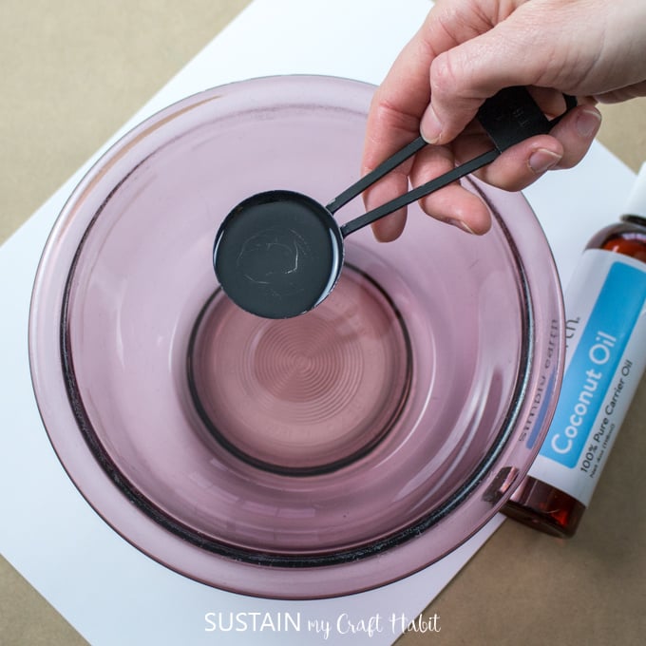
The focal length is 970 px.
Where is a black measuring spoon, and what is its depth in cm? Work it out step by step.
Location: (307, 232)
Edges: (221, 286), (572, 98)
Size in the image = sqrt((572 - 221)^2 + (286 - 98)^2) = 398 px
Actual size: about 12.9 cm
Distance from the camera = focal length * actual size / size in the image = 970 * 12.9 / 398 = 31.4 cm
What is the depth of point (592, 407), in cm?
33.8
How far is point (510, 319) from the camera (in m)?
0.32
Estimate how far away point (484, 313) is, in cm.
32.8
